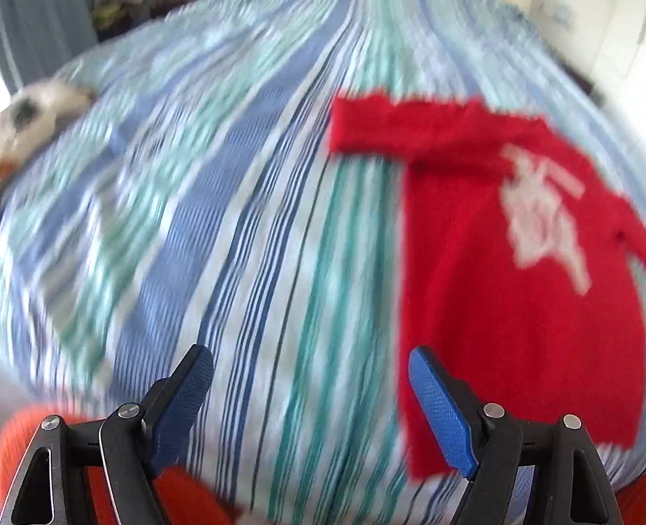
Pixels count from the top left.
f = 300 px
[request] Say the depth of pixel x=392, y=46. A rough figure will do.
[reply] 21 inches.
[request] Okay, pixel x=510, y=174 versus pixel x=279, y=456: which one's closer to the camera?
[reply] Pixel x=279, y=456.
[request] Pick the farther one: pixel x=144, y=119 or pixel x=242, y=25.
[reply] Pixel x=242, y=25.
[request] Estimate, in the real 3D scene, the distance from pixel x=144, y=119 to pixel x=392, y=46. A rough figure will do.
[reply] 21 inches.
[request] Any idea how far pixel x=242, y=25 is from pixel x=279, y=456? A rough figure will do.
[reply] 38 inches.
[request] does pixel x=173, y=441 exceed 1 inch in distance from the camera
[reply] Yes.
